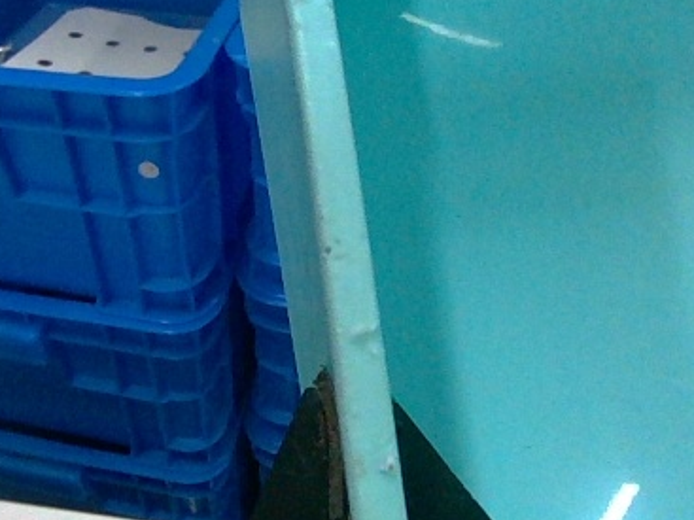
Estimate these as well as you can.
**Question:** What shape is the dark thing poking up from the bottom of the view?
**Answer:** Roughly triangular

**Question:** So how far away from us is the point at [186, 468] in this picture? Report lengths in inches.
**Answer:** 23.0 inches.

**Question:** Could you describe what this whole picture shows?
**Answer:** Blue plastic crates are stacked on the left, and a smooth turquoise surface fills the right side. A pale turquoise edge with small dents runs down between them, and a dark pointed shape rises from the bottom.

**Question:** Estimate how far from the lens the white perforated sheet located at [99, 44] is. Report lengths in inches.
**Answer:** 29.7 inches.

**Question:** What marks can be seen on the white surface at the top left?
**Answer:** It has several small dark round spots that look like holes.

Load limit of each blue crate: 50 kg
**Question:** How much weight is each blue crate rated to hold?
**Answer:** 50 kg

